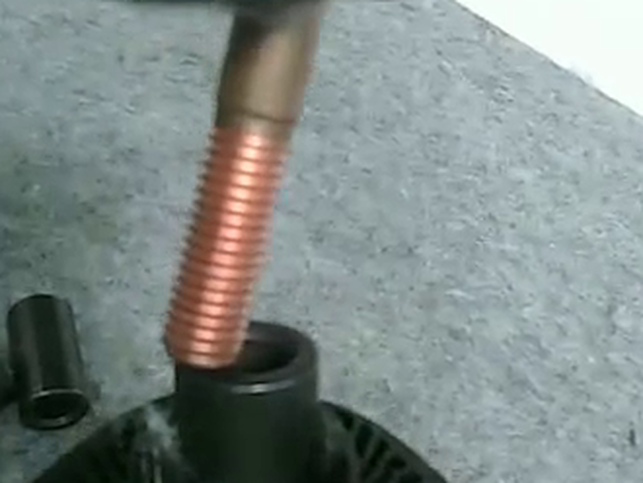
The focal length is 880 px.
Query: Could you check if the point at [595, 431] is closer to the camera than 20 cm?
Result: No
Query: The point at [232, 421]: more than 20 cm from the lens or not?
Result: No
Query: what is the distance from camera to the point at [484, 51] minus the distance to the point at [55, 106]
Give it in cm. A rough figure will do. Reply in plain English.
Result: I'd say 14 cm.
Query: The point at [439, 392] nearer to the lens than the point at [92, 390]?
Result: No
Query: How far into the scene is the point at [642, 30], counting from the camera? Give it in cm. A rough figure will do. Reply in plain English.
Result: Roughly 45 cm from the viewpoint.
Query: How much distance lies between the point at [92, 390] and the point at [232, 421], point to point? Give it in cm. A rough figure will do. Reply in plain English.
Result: It's about 15 cm.
